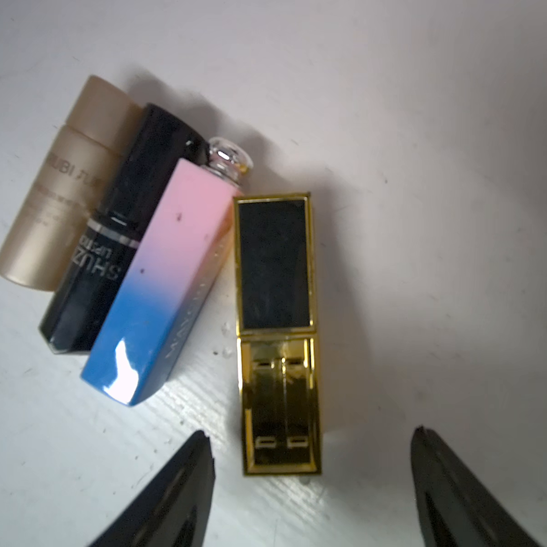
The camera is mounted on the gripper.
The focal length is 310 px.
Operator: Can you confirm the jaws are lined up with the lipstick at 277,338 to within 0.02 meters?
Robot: no
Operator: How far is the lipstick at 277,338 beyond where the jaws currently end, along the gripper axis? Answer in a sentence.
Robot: Counting only the direction the gripper points, the lipstick at 277,338 is ahead of the jaw tips by 0.7 centimeters.
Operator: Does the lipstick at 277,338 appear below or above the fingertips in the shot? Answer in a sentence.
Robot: In the shot, the lipstick at 277,338 is above the fingertips.
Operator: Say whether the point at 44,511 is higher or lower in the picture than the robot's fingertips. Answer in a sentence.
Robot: In the picture, the point at 44,511 appears lower than the robot's fingertips.
